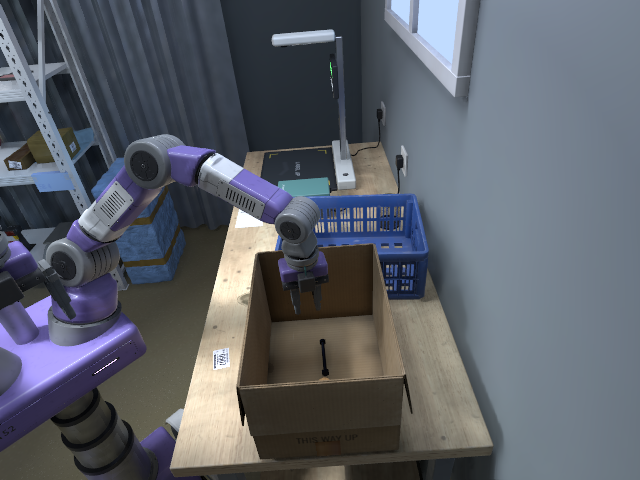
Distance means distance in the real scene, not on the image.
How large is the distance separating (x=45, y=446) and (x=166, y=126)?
6.003 feet

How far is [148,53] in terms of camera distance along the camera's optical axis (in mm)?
2450

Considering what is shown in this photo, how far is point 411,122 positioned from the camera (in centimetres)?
137.2

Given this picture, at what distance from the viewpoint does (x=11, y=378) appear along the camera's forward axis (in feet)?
2.93

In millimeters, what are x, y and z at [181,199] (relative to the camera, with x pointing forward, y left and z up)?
(3012, 978, 286)

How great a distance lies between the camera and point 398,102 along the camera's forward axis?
1.56m

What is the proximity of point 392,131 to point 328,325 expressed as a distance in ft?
3.09

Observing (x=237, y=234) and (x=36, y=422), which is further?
(x=237, y=234)

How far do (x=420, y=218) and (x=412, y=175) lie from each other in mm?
267

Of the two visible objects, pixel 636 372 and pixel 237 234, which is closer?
pixel 636 372

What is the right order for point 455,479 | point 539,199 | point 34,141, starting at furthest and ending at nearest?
1. point 34,141
2. point 455,479
3. point 539,199

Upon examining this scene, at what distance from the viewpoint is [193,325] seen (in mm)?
2397

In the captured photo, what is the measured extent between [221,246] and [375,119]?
4.650ft

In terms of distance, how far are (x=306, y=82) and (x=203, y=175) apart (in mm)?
2112

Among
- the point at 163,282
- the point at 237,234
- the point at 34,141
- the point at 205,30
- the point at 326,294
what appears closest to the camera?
the point at 326,294

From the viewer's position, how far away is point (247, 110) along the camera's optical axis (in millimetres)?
2792

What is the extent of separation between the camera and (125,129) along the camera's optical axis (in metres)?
2.69

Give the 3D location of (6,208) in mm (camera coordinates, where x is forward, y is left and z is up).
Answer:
(2987, 2195, 221)

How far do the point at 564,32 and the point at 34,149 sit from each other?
8.296 feet

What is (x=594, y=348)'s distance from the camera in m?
0.50

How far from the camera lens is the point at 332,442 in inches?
32.32

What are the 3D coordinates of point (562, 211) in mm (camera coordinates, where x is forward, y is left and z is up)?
(543, -309, 36)

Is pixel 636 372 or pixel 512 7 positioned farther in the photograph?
pixel 512 7
